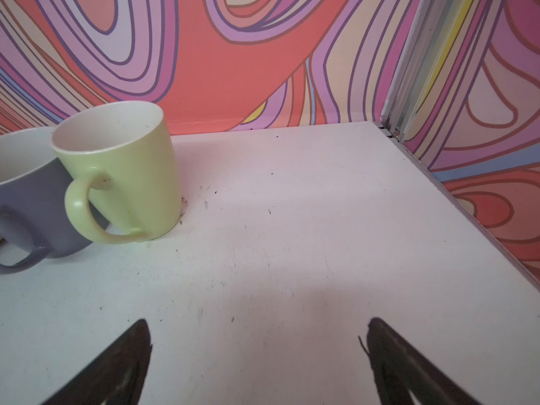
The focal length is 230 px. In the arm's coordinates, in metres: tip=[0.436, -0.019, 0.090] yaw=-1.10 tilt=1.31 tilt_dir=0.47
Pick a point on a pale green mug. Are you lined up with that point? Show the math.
Pale green mug: pixel (130, 168)
Where the gripper would land if lowered straight down: (258, 382)
Gap right in the picture ~ -0.097 m
Gap up in the picture ~ 0.105 m
Picture right, in the arm's axes = (cos(yaw), sin(yaw)) = (cos(-1.10), sin(-1.10)) = (0.454, -0.891)
Picture up, in the arm's axes = (-sin(yaw), cos(yaw)) = (0.891, 0.454)
Move = gap right * picture right + gap up * picture up = -0.097 * (0.454, -0.891) + 0.105 * (0.891, 0.454) = (0.050, 0.134) m
Target = tip + move = (0.436, -0.019) + (0.050, 0.134) = (0.486, 0.115) m
Distance to move = sqrt(0.050**2 + 0.134**2) = 0.143 m
Lined up (within 0.02 m)? 0.143 >= 0.02, so no
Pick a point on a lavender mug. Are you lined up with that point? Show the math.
Lavender mug: pixel (14, 196)
Where the gripper would land if lowered straight down: (258, 382)
Gap right in the picture ~ -0.179 m
Gap up in the picture ~ 0.088 m
Picture right, in the arm's axes = (cos(yaw), sin(yaw)) = (cos(-1.10), sin(-1.10)) = (0.454, -0.891)
Picture up, in the arm's axes = (-sin(yaw), cos(yaw)) = (0.891, 0.454)
Move = gap right * picture right + gap up * picture up = -0.179 * (0.454, -0.891) + 0.088 * (0.891, 0.454) = (-0.003, 0.199) m
Target = tip + move = (0.436, -0.019) + (-0.003, 0.199) = (0.433, 0.180) m
Distance to move = sqrt((-0.003)**2 + 0.199**2) = 0.199 m
Lined up (within 0.02 m)? 0.199 >= 0.02, so no
